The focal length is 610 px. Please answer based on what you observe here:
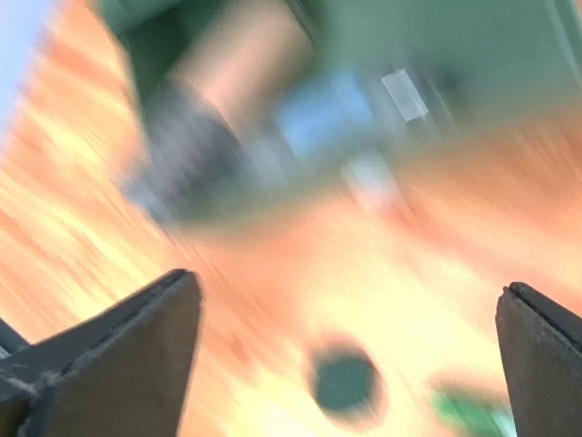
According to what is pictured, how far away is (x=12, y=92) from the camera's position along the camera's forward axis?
0.63m

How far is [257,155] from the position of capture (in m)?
0.27

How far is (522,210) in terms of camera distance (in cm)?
38.5

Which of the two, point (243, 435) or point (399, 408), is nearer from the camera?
point (399, 408)

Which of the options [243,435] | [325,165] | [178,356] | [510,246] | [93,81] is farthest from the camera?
[93,81]

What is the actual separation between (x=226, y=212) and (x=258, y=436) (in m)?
0.25

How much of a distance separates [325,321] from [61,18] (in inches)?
15.66

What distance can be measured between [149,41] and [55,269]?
13.91 inches

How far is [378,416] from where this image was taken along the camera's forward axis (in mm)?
420

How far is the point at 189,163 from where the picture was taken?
26.7 cm

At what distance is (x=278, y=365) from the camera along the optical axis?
461 mm

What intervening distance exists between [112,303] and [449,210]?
0.31 m

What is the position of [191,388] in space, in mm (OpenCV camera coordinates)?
(-79, 137, 497)

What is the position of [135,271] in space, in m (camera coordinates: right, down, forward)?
(-0.131, 0.046, 0.535)

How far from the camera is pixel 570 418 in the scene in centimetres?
9.4

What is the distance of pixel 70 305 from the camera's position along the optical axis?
56.8cm

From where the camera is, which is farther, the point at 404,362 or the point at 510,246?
the point at 404,362

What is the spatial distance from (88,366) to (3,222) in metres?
0.58

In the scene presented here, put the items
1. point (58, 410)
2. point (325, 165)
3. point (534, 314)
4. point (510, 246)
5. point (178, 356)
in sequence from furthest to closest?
point (510, 246)
point (325, 165)
point (178, 356)
point (534, 314)
point (58, 410)

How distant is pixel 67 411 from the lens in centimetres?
8.5

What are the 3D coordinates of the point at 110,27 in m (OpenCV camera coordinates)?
(-0.079, -0.085, 0.280)

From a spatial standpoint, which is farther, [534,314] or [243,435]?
[243,435]

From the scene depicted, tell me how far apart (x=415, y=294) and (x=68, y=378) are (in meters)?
0.35
